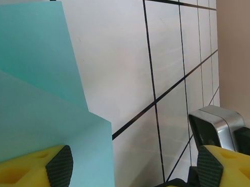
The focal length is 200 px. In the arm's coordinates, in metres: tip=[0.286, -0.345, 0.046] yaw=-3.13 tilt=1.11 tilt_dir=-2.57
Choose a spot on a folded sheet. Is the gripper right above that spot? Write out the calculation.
Folded sheet: at (21, 75)
Going straight down, the gripper lands at: (78, 143)
Error right in the picture ≈ -0.034 m
Error up in the picture ≈ 0.036 m
Picture right, in the arm's axes = (cos(yaw), sin(yaw)) = (cos(-3.13), sin(-3.13)) = (-1.000, -0.012)
Picture up, in the arm's axes = (-sin(yaw), cos(yaw)) = (0.012, -1.000)
Move = error right * picture right + error up * picture up = -0.034 * (-1.000, -0.012) + 0.036 * (0.012, -1.000) = (0.034, -0.036) m
New position = tip + move = (0.286, -0.345) + (0.034, -0.036) = (0.320, -0.381) m
Distance to move = sqrt(0.034^2 + (-0.036)^2) = 0.050 m
Lined up (within 0.02 m)? 0.050 >= 0.02, so no
